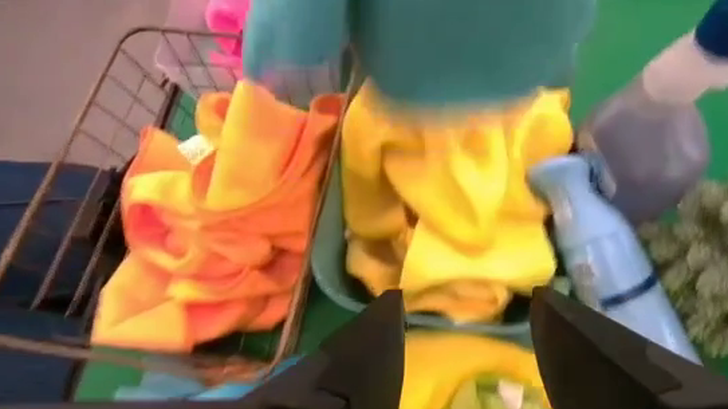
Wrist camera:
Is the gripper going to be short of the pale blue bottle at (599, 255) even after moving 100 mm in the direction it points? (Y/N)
Y
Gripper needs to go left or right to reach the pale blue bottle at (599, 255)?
Right!
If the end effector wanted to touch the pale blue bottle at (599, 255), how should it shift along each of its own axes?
Right: 123 mm, then down: 70 mm, then forward: 208 mm
